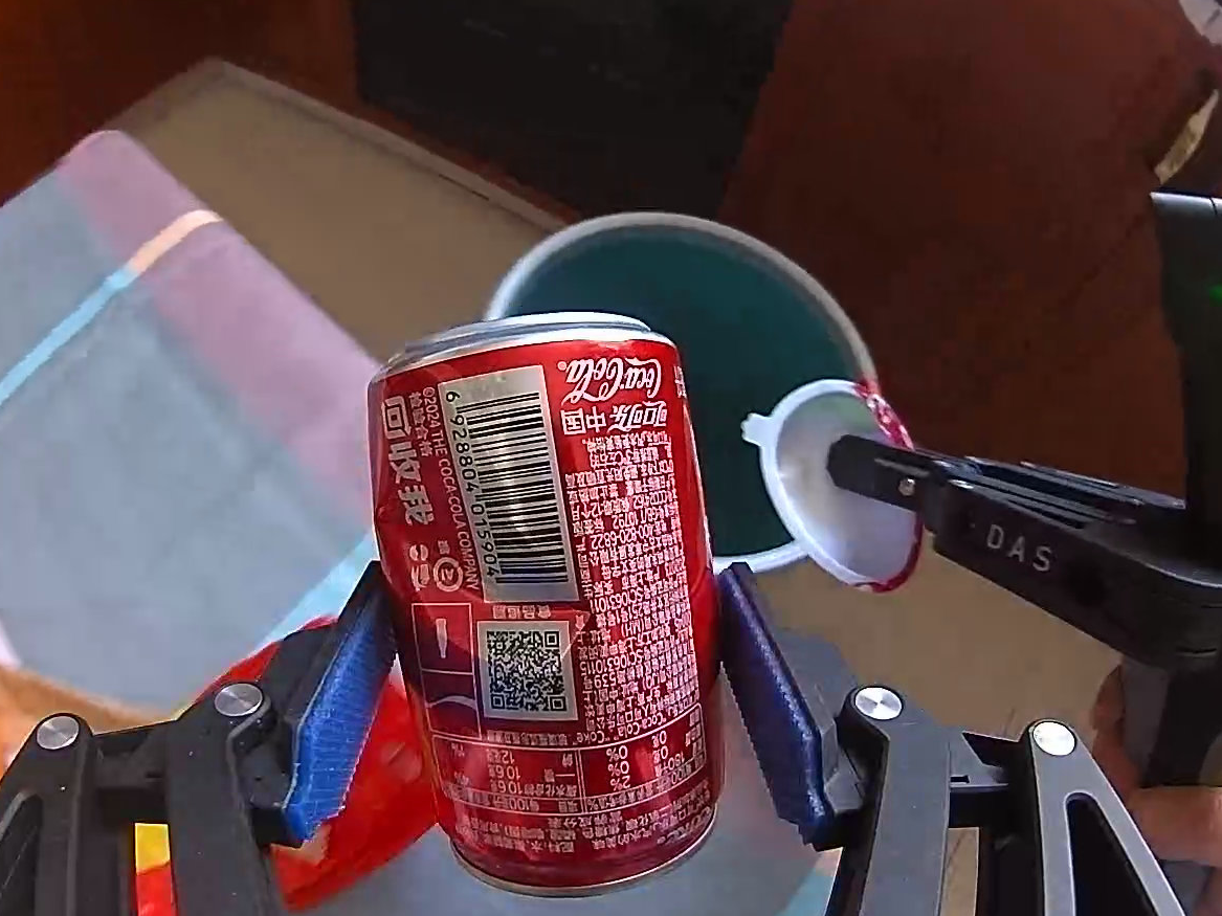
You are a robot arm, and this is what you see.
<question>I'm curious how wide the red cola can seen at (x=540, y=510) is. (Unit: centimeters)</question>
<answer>Roughly 5.1 centimeters.</answer>
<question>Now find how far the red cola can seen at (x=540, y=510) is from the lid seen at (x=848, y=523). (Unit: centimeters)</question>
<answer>Roughly 16.6 centimeters.</answer>
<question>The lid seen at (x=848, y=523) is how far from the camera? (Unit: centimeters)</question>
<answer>Roughly 21.2 centimeters.</answer>
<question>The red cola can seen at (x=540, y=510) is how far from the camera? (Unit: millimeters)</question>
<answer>Roughly 88 millimeters.</answer>
